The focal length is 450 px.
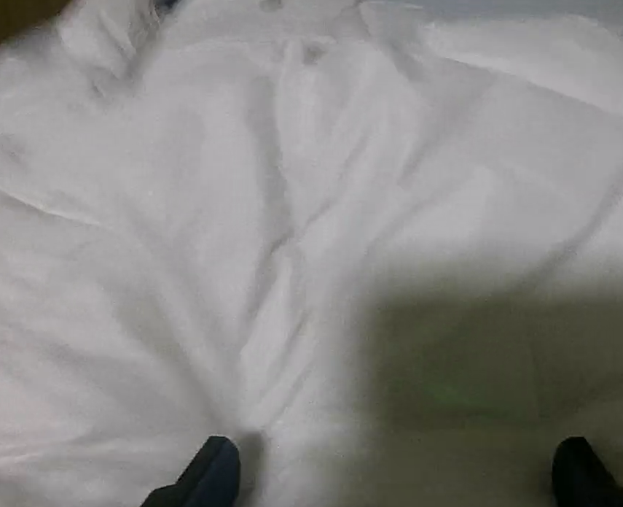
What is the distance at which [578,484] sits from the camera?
0.075 m

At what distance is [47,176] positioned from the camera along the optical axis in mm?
185

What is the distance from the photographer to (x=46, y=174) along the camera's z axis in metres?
0.185

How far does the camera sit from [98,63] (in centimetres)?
22.4

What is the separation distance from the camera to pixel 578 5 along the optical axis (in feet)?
0.941

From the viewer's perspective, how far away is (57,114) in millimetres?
207

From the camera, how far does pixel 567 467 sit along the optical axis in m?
0.082

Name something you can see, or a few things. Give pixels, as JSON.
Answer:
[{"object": "big white puffy jacket", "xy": [269, 191]}]

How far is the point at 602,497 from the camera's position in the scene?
0.067 meters
